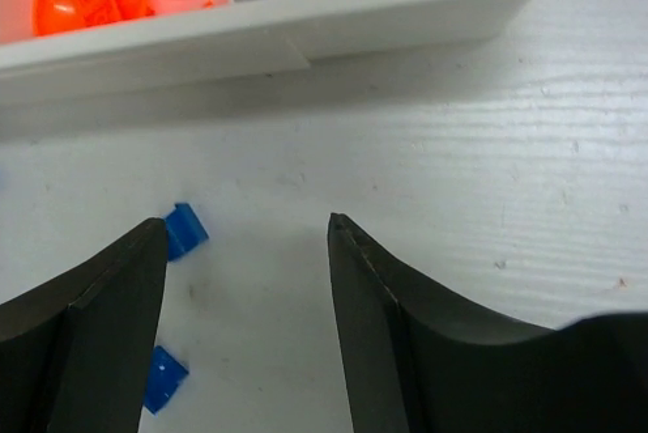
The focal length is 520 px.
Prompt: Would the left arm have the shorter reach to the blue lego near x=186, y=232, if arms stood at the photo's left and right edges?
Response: Yes

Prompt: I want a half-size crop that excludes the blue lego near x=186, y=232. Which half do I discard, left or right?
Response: Left

